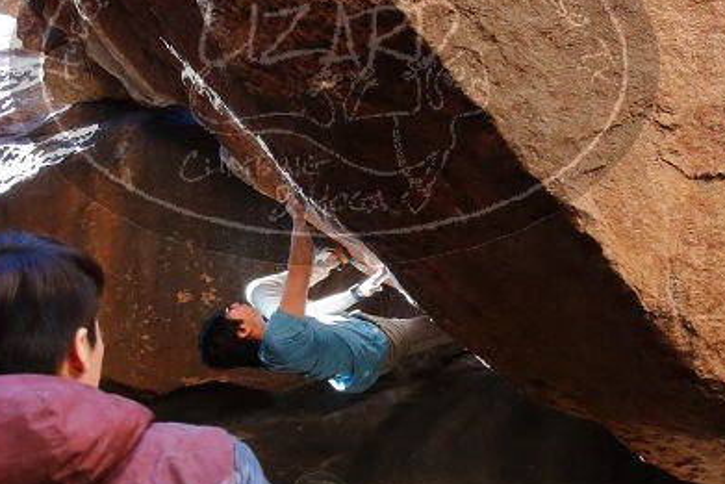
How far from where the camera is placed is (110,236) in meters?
3.75

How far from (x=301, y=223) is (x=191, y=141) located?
1.14 meters

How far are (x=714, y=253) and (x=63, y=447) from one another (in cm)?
117

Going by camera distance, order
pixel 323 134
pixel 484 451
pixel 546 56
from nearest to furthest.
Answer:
pixel 546 56
pixel 323 134
pixel 484 451

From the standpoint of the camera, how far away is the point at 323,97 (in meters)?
1.80

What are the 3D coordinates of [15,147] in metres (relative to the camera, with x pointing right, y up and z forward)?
(-1.34, 0.36, 3.88)

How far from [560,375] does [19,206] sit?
2349mm

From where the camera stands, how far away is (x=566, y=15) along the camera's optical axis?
1.61 m

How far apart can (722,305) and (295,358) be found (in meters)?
1.22

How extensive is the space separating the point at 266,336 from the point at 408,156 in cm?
91

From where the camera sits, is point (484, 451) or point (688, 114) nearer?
point (688, 114)

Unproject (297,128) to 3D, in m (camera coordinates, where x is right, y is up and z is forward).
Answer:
(-0.13, 0.22, 1.96)

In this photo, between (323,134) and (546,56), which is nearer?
(546,56)

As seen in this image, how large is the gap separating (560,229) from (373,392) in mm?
2385

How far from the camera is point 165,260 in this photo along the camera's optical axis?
3787 mm

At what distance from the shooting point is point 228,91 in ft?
7.02

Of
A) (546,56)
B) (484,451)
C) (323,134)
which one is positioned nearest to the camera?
(546,56)

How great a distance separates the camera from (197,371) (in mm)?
3859

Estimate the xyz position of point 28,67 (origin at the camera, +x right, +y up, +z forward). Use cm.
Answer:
(-149, 78, 449)

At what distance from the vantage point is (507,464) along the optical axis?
10.9ft

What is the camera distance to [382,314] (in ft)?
12.7

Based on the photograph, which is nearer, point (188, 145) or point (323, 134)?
point (323, 134)

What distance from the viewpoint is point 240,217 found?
12.8ft
